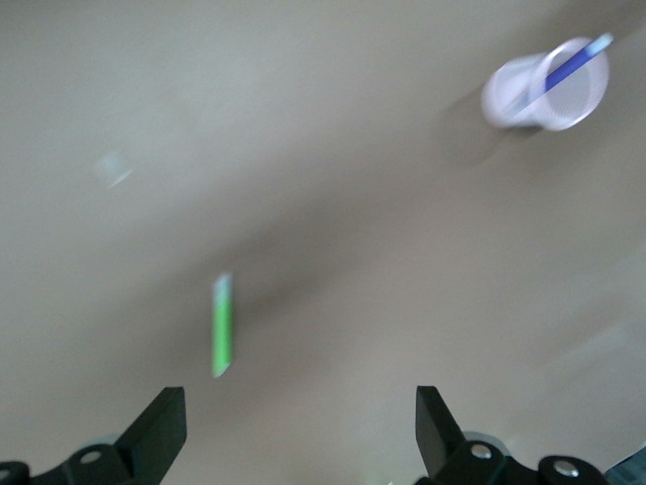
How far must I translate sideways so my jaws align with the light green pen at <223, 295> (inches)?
4.8 inches to the left
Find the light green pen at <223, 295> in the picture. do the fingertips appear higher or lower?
lower
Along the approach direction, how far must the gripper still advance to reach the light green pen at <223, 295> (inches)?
13.3 inches
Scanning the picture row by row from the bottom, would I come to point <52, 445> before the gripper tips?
yes
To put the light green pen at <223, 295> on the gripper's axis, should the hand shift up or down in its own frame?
down
